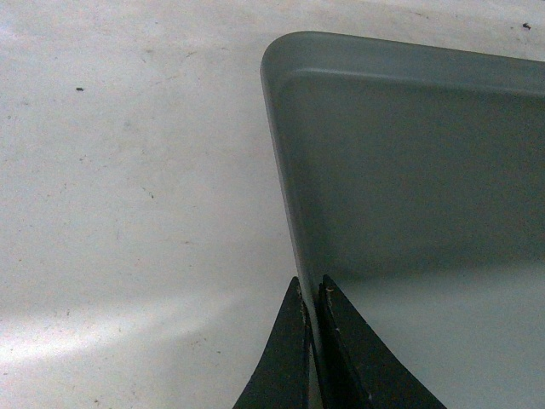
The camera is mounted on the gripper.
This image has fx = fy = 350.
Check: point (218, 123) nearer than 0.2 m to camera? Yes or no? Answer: Yes.
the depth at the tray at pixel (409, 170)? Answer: About 0.147 m.
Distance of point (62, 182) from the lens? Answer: About 0.122 m.
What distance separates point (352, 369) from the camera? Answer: About 0.068 m.
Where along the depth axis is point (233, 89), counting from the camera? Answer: About 0.167 m.
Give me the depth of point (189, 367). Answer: About 0.096 m.
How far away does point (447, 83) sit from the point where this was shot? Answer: About 0.195 m.
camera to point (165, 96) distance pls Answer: About 0.157 m.
